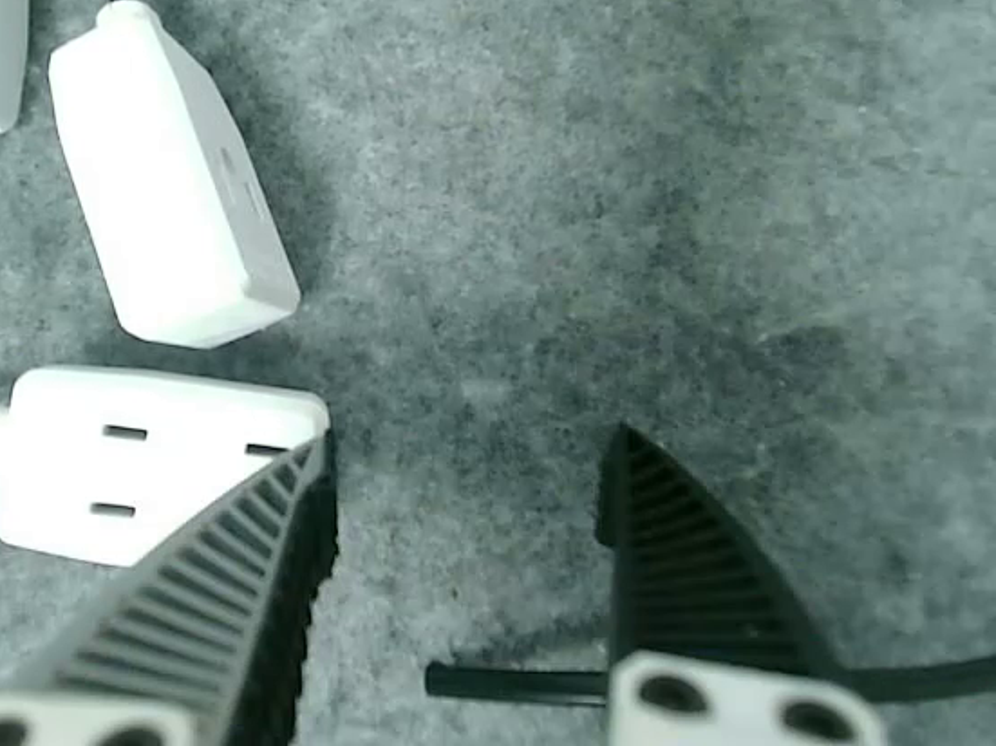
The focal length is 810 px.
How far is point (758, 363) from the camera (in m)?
0.148
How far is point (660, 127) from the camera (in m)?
0.150
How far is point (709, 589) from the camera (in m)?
0.085
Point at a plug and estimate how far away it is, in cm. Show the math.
Pixel: (194, 262)
Edges: (99, 13), (223, 341)
Apparent size = √((223 - 99)² + (341 - 13)²) = 351 px
Physical size ≈ 5.5 cm
Distance = focal length · physical size / apparent size = 810 · 5.5 / 351 = 12.7 cm
